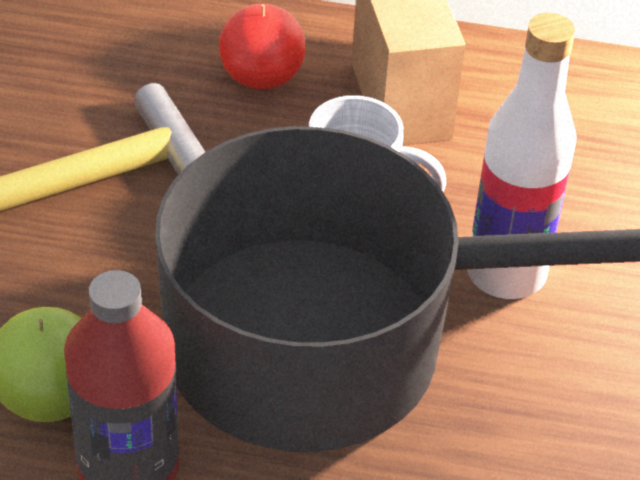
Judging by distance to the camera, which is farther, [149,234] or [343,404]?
[149,234]

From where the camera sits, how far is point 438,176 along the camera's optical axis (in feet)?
3.922

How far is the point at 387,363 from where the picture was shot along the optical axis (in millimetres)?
1040

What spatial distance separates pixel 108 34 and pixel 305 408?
0.463m

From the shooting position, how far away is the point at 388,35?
123.4 centimetres

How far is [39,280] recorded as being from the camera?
1.182 meters

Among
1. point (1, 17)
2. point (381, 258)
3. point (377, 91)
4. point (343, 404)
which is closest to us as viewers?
point (343, 404)

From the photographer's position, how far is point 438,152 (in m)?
1.292

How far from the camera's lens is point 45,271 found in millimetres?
1189

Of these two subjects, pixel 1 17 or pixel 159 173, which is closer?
pixel 159 173

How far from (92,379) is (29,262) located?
9.95 inches

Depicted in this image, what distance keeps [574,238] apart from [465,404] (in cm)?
14.7

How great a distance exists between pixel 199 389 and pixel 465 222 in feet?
0.897

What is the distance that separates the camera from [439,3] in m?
1.263

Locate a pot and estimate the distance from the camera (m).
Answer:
(322, 277), 1.190 m

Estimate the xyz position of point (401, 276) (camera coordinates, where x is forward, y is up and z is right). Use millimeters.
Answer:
(1192, -27, 60)

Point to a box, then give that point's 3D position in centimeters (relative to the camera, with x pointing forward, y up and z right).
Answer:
(410, 63), at (123.3, 13.4, 6.9)

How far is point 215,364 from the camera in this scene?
1045mm

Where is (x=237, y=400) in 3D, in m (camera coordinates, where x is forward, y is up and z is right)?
(1.060, -0.105, -0.054)
